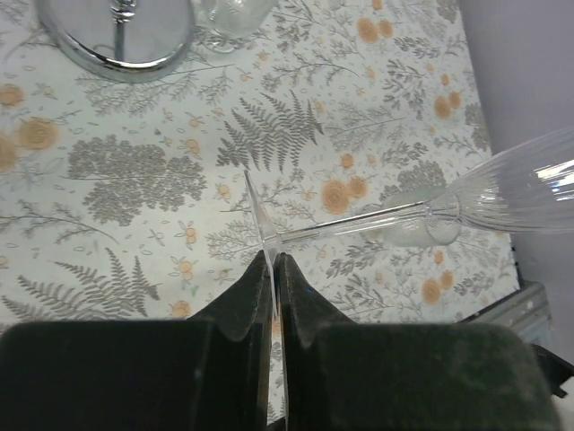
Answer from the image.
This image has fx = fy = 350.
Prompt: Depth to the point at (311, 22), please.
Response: ~47.4 centimeters.

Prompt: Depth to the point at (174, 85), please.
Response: ~37.9 centimeters.

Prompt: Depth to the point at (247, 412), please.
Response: ~6.3 centimeters.

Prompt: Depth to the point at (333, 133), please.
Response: ~47.3 centimeters.

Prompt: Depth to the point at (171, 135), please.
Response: ~37.2 centimeters.

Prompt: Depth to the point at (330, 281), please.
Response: ~44.9 centimeters.

